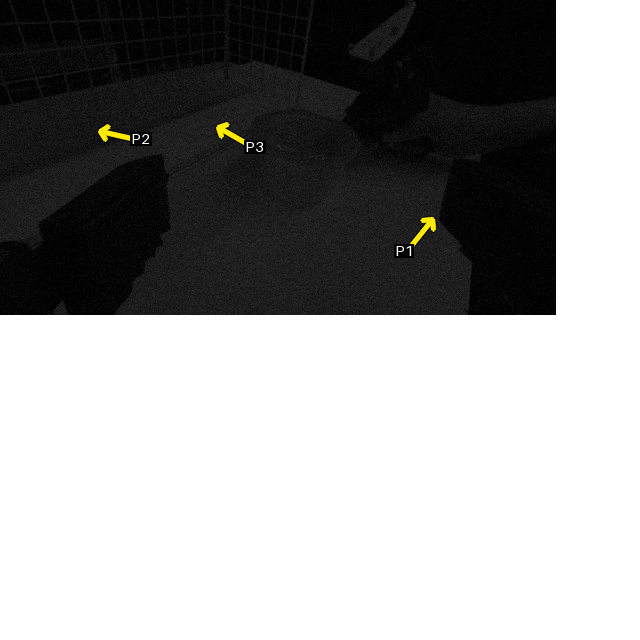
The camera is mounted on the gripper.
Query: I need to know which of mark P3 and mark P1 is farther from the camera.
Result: Mark P3 is the more distant one.
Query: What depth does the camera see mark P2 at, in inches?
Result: Estimated at 12.4 in.
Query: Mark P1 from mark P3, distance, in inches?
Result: I get 10.2 in.
